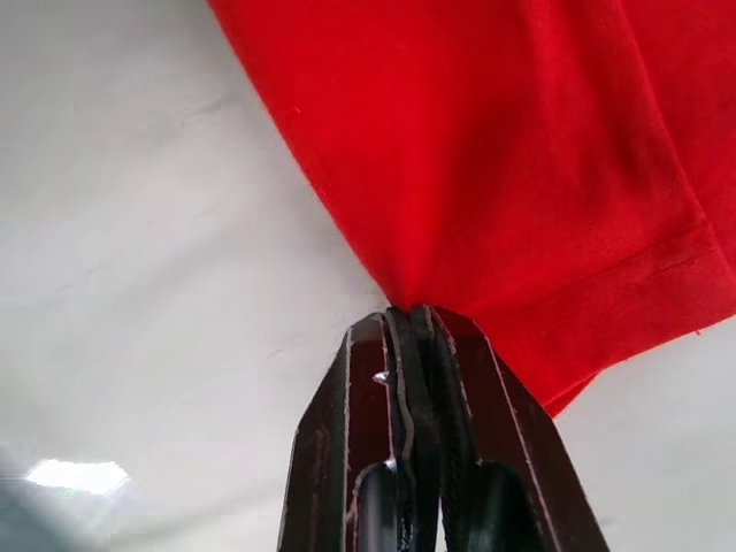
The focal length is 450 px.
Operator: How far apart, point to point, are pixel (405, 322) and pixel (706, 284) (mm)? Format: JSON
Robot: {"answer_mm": 67}
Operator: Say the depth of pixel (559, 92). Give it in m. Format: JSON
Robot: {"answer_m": 0.085}
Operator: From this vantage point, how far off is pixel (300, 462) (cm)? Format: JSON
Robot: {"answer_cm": 6.1}
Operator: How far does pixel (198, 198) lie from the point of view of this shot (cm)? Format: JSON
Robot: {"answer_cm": 10.1}
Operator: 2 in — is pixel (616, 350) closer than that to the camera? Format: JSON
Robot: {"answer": false}
